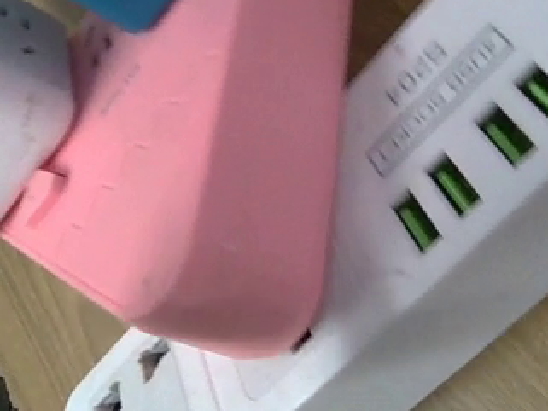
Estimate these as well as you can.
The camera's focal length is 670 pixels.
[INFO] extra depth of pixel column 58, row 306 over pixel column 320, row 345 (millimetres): 105
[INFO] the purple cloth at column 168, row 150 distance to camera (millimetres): Not in frame
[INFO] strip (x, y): column 485, row 196
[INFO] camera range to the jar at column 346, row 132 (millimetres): No jar in this image
